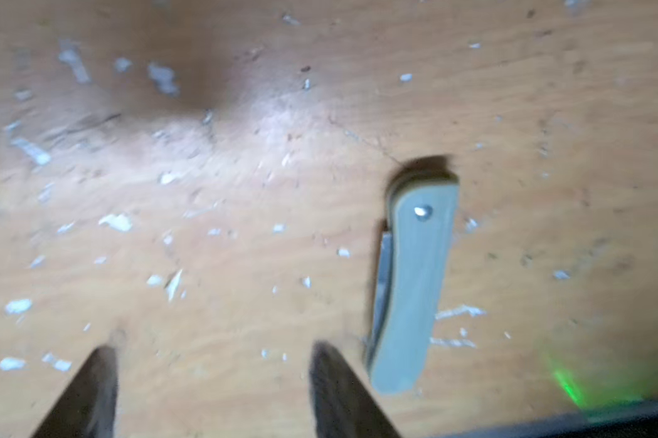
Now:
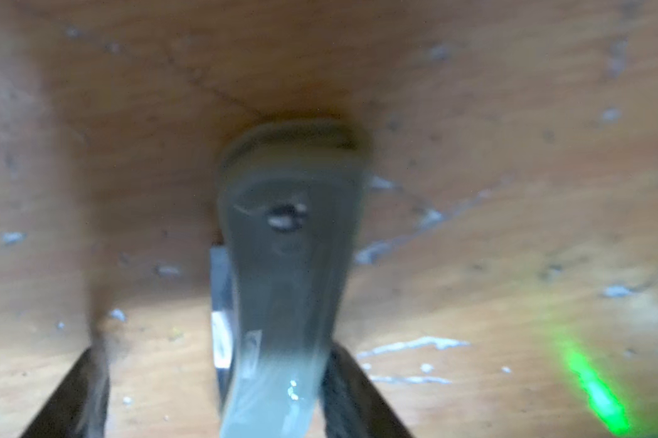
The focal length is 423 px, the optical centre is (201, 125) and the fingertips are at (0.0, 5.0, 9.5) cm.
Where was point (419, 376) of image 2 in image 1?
[458, 339]
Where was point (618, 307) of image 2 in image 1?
[562, 287]
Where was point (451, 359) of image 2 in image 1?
[477, 325]
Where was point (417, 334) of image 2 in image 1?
[460, 303]
